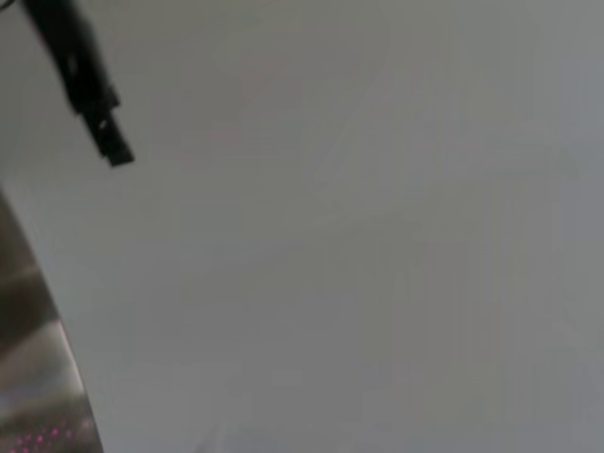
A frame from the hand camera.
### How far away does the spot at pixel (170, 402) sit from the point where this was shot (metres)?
Approx. 0.517 m

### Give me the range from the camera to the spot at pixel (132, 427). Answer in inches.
Approx. 20.0 in

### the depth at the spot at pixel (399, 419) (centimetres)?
Approx. 50.7 cm

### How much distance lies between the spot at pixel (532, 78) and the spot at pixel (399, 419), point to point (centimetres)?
Approx. 31.2 cm

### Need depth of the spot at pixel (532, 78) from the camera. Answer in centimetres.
Approx. 47.5 cm

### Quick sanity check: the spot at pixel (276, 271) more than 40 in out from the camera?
Nope

